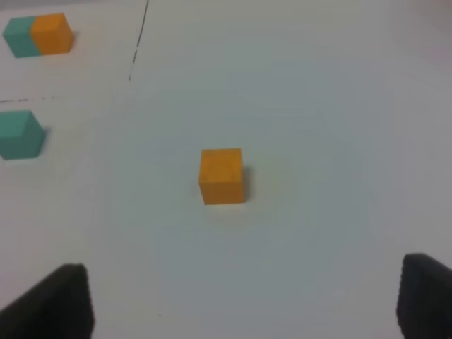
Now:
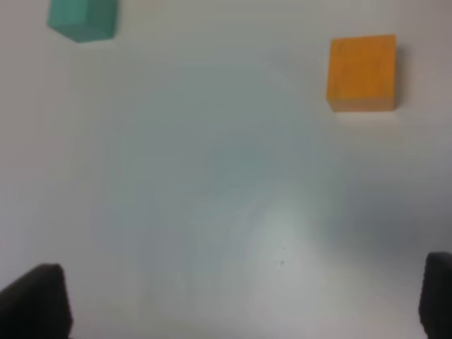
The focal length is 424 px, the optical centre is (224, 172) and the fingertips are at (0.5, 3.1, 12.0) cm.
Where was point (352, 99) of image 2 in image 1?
[215, 184]
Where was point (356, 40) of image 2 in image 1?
[217, 151]
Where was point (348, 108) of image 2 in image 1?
[214, 197]
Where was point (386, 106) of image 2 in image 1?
[238, 198]
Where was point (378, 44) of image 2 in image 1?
[230, 153]
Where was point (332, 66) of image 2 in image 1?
[202, 164]
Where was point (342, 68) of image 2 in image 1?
[209, 165]
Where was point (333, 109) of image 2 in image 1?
[205, 200]
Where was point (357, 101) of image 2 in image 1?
[219, 187]
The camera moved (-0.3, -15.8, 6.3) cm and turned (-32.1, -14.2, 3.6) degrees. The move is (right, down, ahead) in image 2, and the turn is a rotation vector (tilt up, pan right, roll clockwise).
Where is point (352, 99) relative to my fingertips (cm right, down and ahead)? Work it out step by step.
In image 1: (215, 184)
Lens distortion: small
Corrected for the turn = (215, 184) rotated by (32.1, 14.2, -3.6) degrees = (324, -86)
Parallax in y = -86 - 99 = -185 px
Pixels from centre = -86 - 172 = -258 px
Depth = (focal length * move down - pixels from centre * move ahead) / parallax = (424 * (-15.8) - (-258) * 6.3) / (-185) = (-6699.2 - (-1625.4)) / (-185) = -5073.8 / (-185) = 27.4 cm
Right of the camera = (x - centre x) * depth / focal length = (352 - 224) * 27.4 / 424 = 8.3 cm
Down from the camera = (y - centre y) * depth / focal length = (99 - 172) * 27.4 / 424 = -4.7 cm
Offset = (right, down, depth) - fingertips = (8.3, -4.7, 27.4) - (0.5, 3.1, 12.0) = (7.8, -7.8, 15.4) cm
Would closing now pinch that exact spot? no
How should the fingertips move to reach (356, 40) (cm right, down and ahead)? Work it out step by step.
In image 1: (217, 151)
Lens distortion: small
Corrected for the turn = (217, 151) rotated by (32.1, 14.2, -3.6) degrees = (327, -134)
Parallax in y = -134 - 40 = -174 px
Pixels from centre = -134 - 172 = -306 px
Depth = (focal length * move down - pixels from centre * move ahead) / parallax = (424 * (-15.8) - (-306) * 6.3) / (-174) = (-6699.2 - (-1927.8)) / (-174) = -4771.4 / (-174) = 27.4 cm
Right of the camera: about 8.4 cm
Down from the camera: about -8.4 cm
Offset = (right, down, depth) - fingertips = (8.4, -8.4, 27.4) - (0.5, 3.1, 12.0) = (7.9, -11.5, 15.4) cm
Would closing now pinch that exact spot? no
